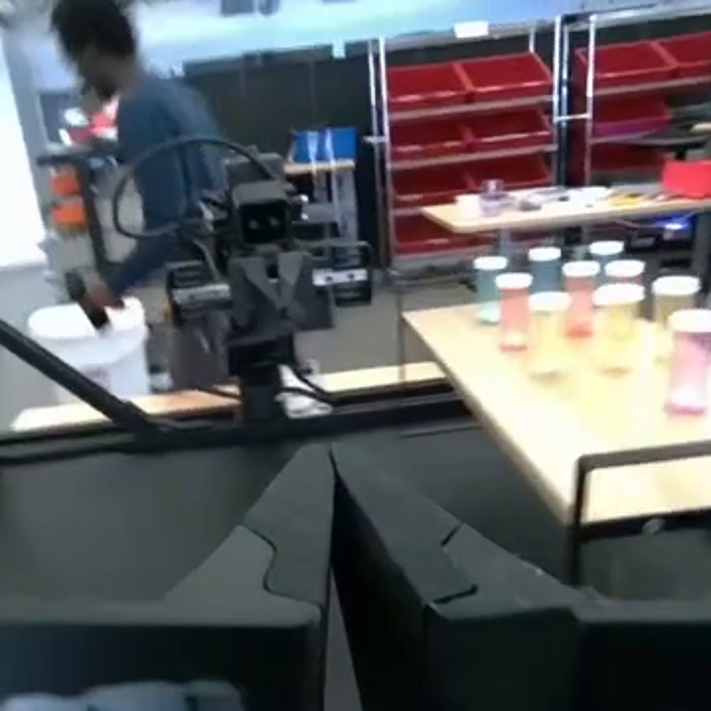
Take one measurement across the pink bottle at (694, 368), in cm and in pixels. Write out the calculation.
Real size ~ 6.6 cm
Edges: (693, 414), (696, 309)
Apparent size = sqrt((696 - 693)**2 + (414 - 309)**2) = 105 px
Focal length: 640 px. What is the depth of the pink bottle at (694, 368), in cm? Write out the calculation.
Distance from the camera = focal length * real size / apparent size = 640 * 6.6 / 105 = 40.2 cm
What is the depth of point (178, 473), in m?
0.704
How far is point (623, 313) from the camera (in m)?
0.456
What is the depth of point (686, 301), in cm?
45.5
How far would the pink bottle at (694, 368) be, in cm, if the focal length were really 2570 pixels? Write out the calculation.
Distance from the camera = focal length * real size / apparent size = 2570 * 6.6 / 105 = 161.5 cm
